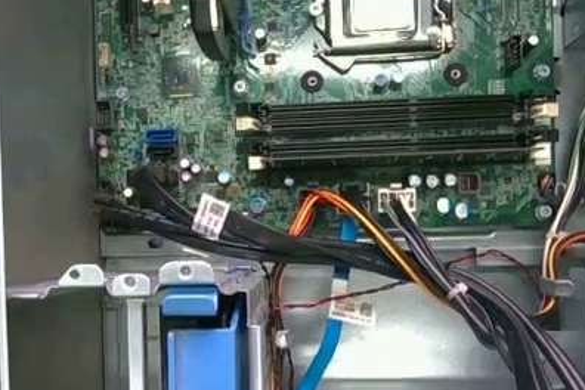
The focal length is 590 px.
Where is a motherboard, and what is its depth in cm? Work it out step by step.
Pixel: (352, 45)
Opposite edges: (96, 62), (553, 62)
Size in the image = 553 − 96 = 457 px
Physical size ≈ 24.4 cm
Depth = focal length × physical size / size in the image = 590 × 24.4 / 457 = 31.5 cm
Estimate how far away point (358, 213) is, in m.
0.27
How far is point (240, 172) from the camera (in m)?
0.32
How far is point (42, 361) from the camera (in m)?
0.26
